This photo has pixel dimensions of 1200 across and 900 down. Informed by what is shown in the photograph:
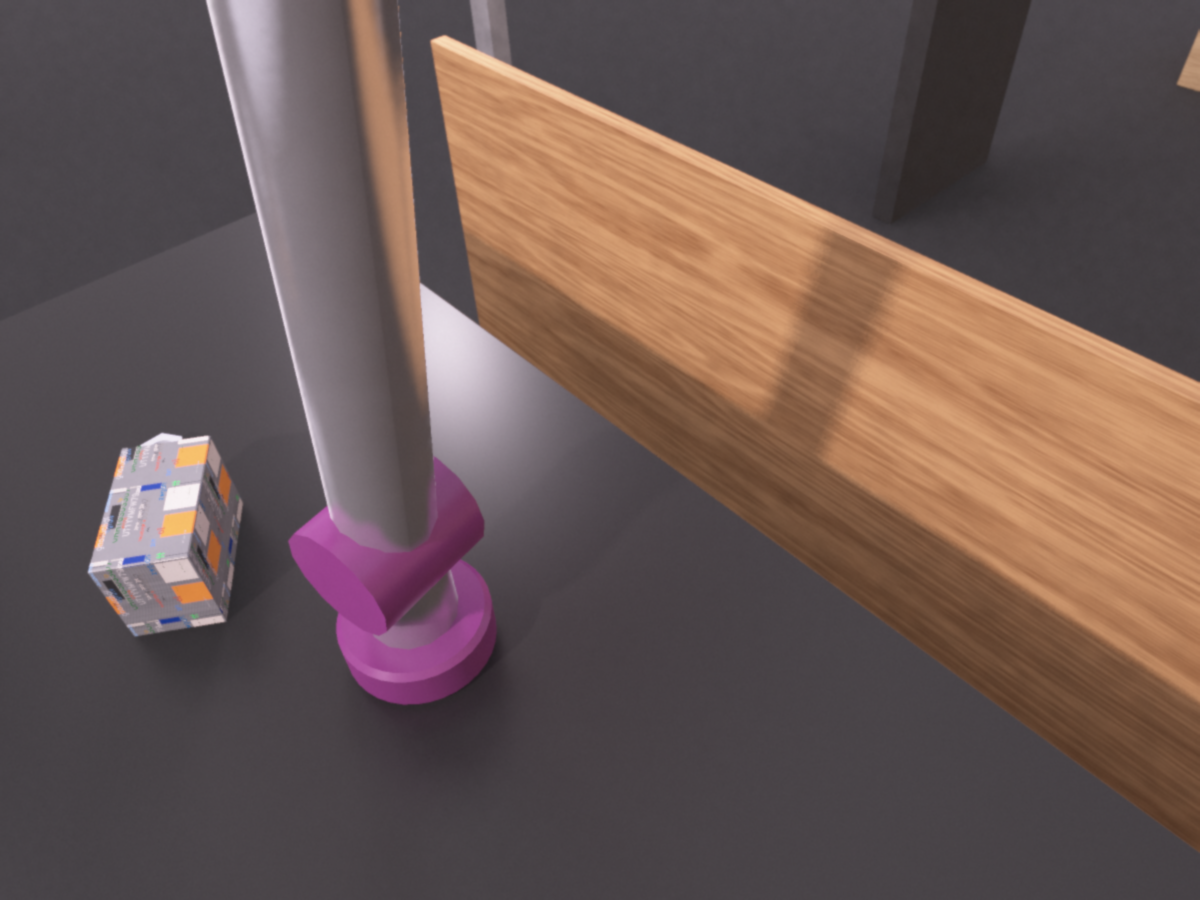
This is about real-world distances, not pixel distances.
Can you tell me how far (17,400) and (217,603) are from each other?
351mm

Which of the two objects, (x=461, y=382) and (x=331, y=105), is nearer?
(x=331, y=105)

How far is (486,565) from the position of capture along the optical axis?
66.1 centimetres

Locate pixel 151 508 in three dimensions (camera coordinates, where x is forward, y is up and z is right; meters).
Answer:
(0.613, -0.039, -0.301)

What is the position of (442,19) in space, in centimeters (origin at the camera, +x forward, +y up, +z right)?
(335.5, 158.1, -57.8)

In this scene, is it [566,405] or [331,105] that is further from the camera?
[566,405]

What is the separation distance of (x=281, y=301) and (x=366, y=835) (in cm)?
32.2

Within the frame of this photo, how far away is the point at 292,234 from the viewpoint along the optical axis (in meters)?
0.33

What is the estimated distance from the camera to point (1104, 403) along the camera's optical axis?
64.7 centimetres

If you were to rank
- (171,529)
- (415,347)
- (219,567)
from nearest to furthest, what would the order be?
(415,347) → (171,529) → (219,567)

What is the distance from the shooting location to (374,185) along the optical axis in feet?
1.06

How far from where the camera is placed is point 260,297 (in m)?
0.91

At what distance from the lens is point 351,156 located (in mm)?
310

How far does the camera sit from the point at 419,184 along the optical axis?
252.1cm

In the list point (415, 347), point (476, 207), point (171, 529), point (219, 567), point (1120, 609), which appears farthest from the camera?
point (476, 207)

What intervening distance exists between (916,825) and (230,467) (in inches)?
22.24

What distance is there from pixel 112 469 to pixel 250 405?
0.12 m

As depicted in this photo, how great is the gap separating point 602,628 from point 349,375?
0.30 metres

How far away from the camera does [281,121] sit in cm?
29.6

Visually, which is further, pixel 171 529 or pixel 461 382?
pixel 461 382

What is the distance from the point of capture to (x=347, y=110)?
0.30 m

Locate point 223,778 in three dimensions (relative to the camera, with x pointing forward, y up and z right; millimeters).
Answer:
(556, -200, -229)

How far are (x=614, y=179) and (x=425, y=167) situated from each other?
1799mm
